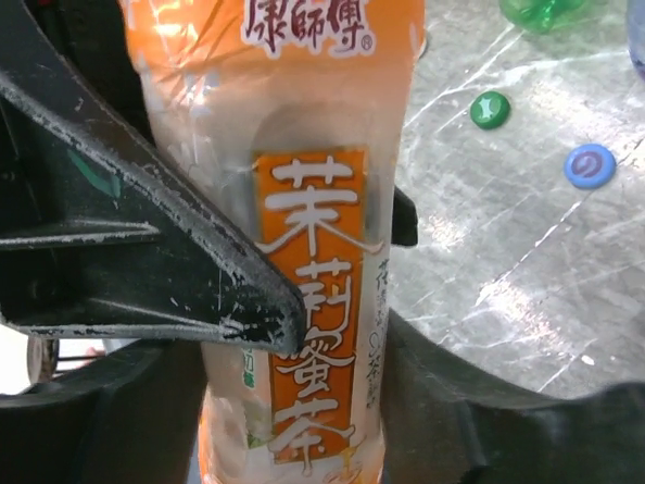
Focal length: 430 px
### fingertips to the blue cap at <591, 163>, forward component along the gripper's axis only, in cm? Number only.
16.8

### Do you know how far the fingertips are from the green bottle, in cm? Number only.
32.1

### How far is the blue cap at <591, 163> displaced sideways from the gripper fingers, in cm? Number only. Use signs: + is right.
21.0

### How far to the side of the end effector does the green cap at <491, 106> lie, in cm? Number only. Positive means right.
16.0

### What advance is still needed to bring the fingertips level with the green cap at <491, 106>, in cm? Number only.
24.8

